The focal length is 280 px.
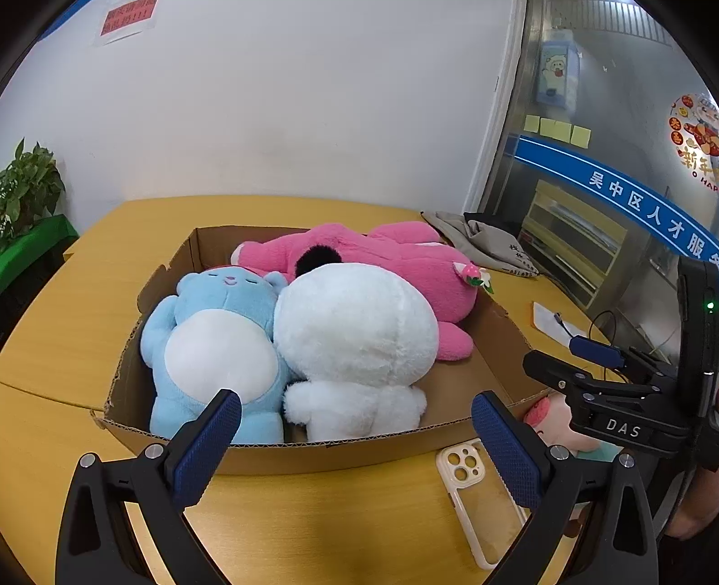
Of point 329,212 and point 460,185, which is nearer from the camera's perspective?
point 329,212

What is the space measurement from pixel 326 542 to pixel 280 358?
17.1cm

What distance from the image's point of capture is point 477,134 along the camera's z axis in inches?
35.06

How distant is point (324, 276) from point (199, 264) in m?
0.28

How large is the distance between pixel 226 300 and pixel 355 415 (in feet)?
0.49

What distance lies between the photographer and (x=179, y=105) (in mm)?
587

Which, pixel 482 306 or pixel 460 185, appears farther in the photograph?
pixel 460 185

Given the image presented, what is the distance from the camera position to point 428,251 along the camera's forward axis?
0.38m

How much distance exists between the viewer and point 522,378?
0.31 metres

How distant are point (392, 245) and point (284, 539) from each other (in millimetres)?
378

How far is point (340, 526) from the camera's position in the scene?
6.94 inches

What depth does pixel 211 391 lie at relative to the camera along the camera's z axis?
185 mm

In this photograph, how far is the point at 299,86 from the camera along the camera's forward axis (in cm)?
67.3

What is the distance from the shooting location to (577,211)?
68.6cm

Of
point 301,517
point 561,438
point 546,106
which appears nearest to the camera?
point 301,517

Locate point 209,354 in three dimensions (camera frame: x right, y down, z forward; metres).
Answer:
(-0.118, 0.047, 0.193)

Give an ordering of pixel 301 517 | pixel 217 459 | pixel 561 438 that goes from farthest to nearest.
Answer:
pixel 561 438 → pixel 301 517 → pixel 217 459

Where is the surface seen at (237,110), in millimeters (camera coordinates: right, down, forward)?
(-370, -566, 667)

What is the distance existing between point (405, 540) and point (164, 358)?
0.26 m

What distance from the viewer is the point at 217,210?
692mm

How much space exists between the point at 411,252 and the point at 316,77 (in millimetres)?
702

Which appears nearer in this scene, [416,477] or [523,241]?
[416,477]

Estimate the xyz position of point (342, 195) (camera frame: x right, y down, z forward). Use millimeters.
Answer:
(-57, -338, 936)
